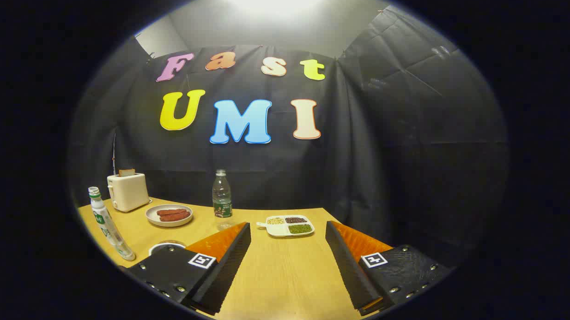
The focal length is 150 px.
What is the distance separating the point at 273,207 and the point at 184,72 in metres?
1.212

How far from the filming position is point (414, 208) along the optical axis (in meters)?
0.499

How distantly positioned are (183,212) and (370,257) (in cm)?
58.6

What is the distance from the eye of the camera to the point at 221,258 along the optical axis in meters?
0.073

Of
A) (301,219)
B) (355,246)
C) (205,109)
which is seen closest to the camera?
(355,246)

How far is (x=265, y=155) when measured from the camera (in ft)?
2.673

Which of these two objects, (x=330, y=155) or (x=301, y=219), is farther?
(x=330, y=155)

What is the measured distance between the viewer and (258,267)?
24.3cm

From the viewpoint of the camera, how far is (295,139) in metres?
0.862

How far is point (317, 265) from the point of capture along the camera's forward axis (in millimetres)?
252

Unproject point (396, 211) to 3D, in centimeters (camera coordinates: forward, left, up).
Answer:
(59.0, -58.2, -30.5)

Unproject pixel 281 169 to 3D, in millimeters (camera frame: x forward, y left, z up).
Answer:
(828, 19, -59)

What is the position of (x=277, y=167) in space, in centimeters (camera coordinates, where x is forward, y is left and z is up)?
(82.4, 4.2, -4.4)

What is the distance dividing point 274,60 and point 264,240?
4.000ft

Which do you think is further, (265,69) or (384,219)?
(265,69)

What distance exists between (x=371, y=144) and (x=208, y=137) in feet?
2.971

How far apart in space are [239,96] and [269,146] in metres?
0.408

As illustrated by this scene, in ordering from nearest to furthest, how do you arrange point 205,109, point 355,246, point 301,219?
point 355,246, point 301,219, point 205,109

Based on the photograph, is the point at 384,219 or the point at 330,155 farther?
the point at 330,155

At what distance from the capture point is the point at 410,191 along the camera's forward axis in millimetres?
539

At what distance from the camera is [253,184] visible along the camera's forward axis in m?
0.785

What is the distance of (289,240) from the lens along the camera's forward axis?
375mm

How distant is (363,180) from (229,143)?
2.513 ft
